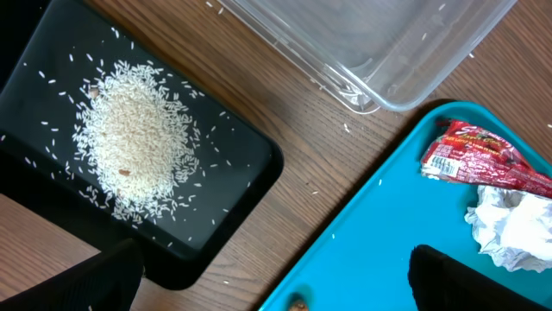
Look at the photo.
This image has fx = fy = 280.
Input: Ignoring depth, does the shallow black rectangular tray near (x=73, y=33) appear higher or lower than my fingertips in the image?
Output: higher
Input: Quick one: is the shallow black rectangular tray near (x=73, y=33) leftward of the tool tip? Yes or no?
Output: yes
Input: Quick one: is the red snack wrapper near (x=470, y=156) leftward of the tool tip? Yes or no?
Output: no
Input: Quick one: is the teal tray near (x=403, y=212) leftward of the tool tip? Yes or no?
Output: no
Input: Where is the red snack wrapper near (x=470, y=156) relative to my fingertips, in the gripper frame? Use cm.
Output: 19.0 right / 4.7 down / 17.4 forward
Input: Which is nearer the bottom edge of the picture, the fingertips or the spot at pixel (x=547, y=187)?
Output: the fingertips
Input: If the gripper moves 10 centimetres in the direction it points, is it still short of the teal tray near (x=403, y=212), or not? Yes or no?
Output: yes
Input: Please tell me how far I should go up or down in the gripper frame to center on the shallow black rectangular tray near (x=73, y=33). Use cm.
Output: 6.2 up
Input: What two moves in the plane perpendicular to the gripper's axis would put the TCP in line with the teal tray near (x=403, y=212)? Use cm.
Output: 14.1 right / 12.0 down
